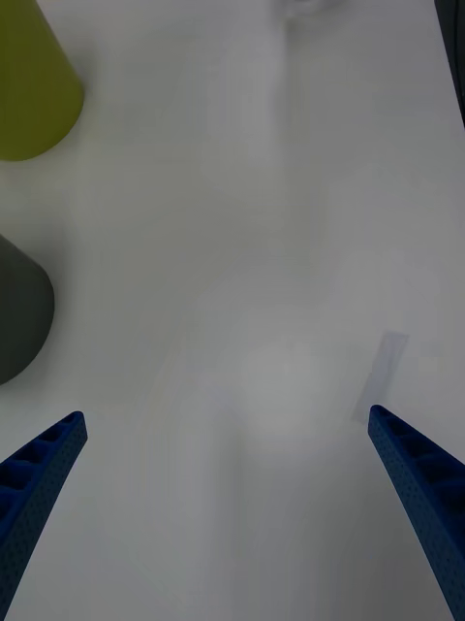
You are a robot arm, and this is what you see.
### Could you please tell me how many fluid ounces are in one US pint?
There are 16 US fluid ounces in one US pint.

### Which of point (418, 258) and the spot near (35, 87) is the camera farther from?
The spot near (35, 87).

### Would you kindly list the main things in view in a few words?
Yellow-green object, dark grey object, white surface, faint strip, blue gripper fingers

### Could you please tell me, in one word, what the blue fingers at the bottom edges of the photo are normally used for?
Gripping

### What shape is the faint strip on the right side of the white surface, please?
It is a narrow, elongated rectangle.

